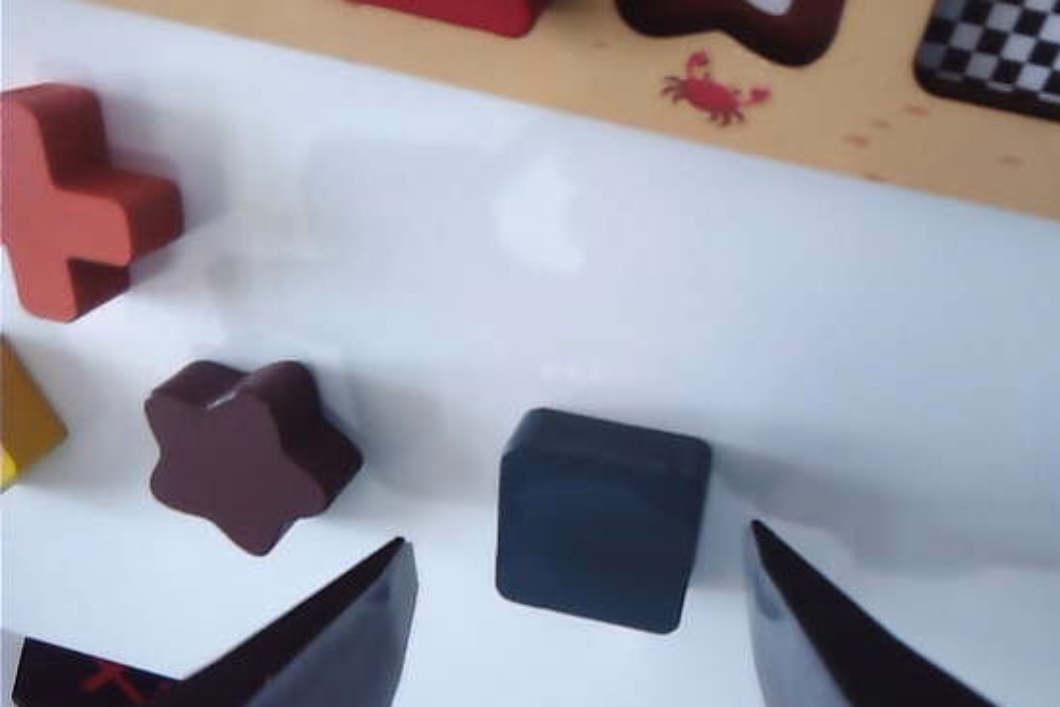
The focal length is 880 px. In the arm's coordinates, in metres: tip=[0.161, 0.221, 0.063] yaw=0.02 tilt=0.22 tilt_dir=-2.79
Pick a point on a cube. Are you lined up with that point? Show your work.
Cube: at (601, 518)
Spot straight below the gripper: (582, 541)
Error right in the image ≈ 0.003 m
Error up in the image ≈ 0.005 m
Image right, in the arm's axes = (cos(yaw), sin(yaw)) = (cos(0.02), sin(0.02)) = (1.000, 0.020)
Image up, in the arm's axes = (-sin(yaw), cos(yaw)) = (-0.020, 1.000)
Move = error right × image right + error up × image up = 0.003 × (1.000, 0.020) + 0.005 × (-0.020, 1.000) = (0.003, 0.005) m
Target = tip + move = (0.161, 0.221) + (0.003, 0.005) = (0.164, 0.226) m
Distance to move = √(0.003² + 0.005²) = 0.006 m
Lined up (within 0.02 m)? 0.006 < 0.02, so yes
